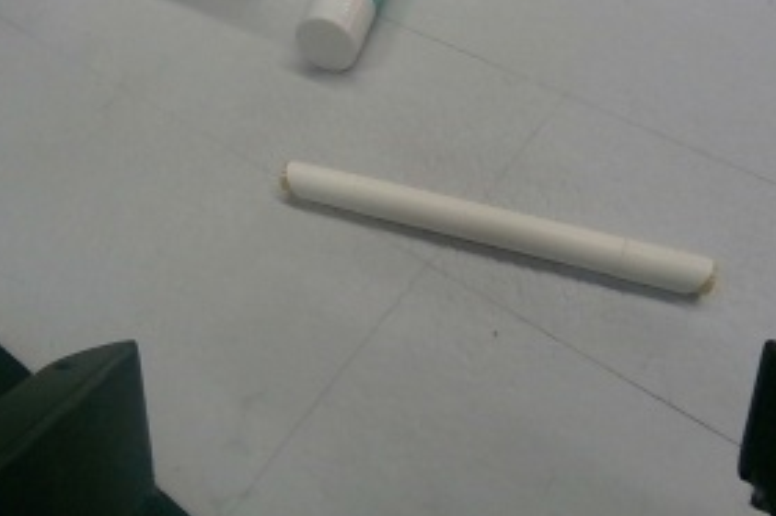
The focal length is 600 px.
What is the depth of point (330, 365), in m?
0.195
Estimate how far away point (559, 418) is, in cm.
18.0
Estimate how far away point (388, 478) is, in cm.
17.8
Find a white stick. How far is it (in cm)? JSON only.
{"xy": [658, 266], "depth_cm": 18.7}
